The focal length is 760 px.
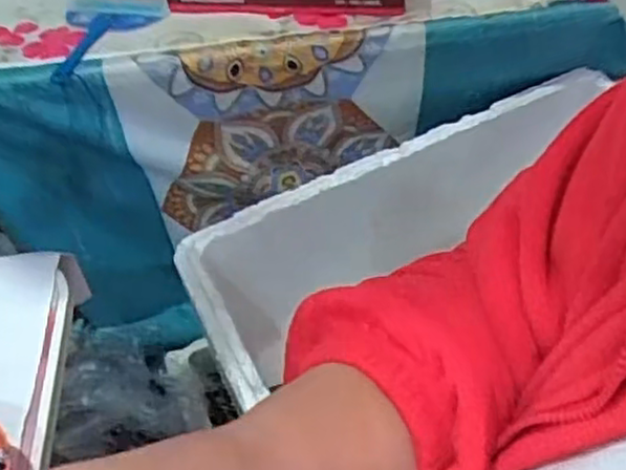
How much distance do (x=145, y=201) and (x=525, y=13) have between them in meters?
0.466

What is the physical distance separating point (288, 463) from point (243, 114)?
1.938 feet

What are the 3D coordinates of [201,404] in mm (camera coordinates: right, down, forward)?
(-124, 188, 858)

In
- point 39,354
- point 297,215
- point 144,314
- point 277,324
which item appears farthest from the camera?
point 144,314

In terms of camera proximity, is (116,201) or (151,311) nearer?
(116,201)

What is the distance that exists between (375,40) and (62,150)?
1.116ft

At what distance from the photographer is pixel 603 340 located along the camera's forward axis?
256 mm

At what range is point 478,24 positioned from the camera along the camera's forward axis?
2.487 feet

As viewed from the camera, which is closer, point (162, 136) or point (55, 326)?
point (55, 326)

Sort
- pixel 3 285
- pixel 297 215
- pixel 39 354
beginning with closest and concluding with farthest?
pixel 39 354
pixel 3 285
pixel 297 215

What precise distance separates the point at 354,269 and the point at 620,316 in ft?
2.004

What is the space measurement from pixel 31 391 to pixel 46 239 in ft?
1.441

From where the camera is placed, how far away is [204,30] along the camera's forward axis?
75.8 centimetres

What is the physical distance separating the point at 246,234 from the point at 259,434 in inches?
20.37

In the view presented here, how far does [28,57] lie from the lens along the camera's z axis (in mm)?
750

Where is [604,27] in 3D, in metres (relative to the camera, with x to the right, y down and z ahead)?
(0.309, -0.219, 0.791)

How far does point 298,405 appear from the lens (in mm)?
282

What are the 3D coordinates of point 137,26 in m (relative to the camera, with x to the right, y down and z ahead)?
(-0.179, -0.214, 0.780)

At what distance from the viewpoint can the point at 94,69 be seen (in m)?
0.730

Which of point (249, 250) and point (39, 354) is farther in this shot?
point (249, 250)

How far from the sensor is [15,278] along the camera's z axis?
0.550 metres

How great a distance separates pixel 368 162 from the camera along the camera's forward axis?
790mm

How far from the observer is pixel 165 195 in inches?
34.67
